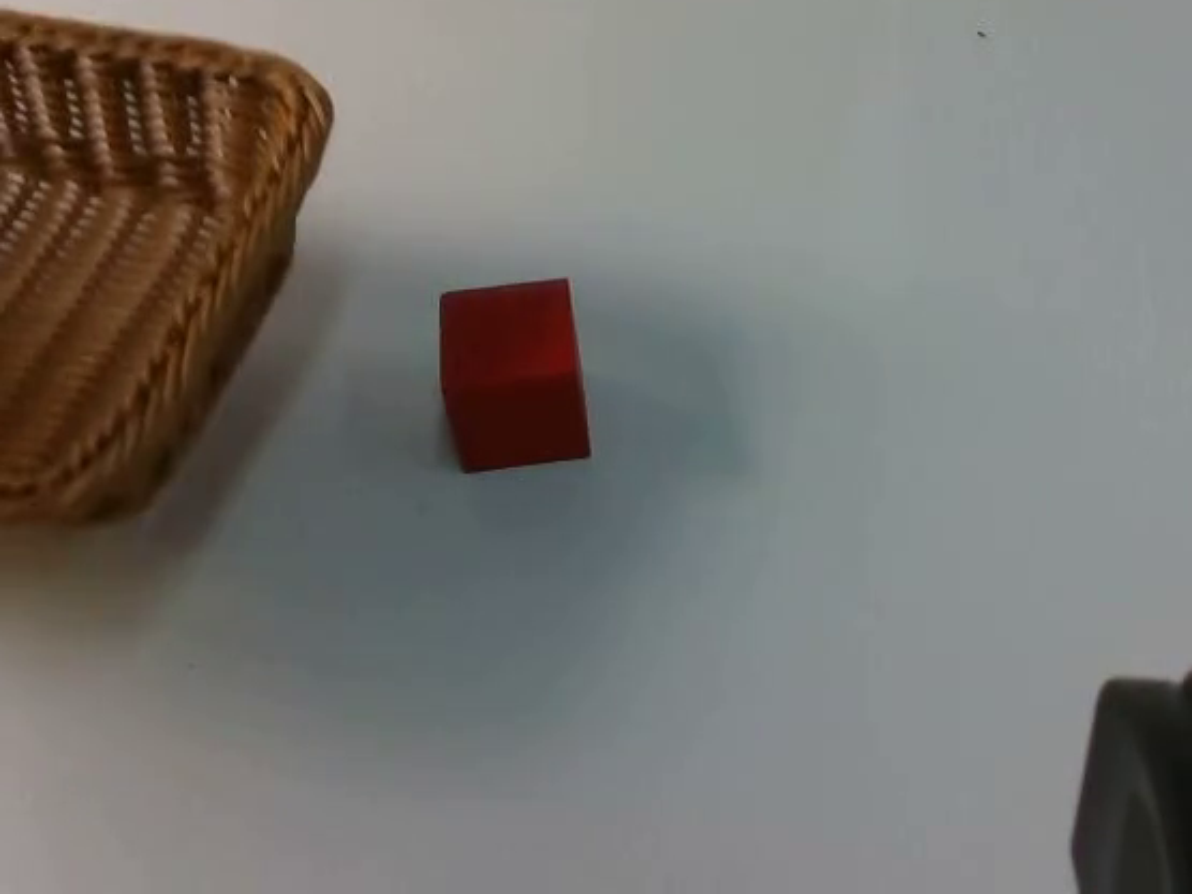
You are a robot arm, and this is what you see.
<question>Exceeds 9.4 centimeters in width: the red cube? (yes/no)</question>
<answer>no</answer>
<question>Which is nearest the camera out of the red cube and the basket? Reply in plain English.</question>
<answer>Should be the red cube.</answer>
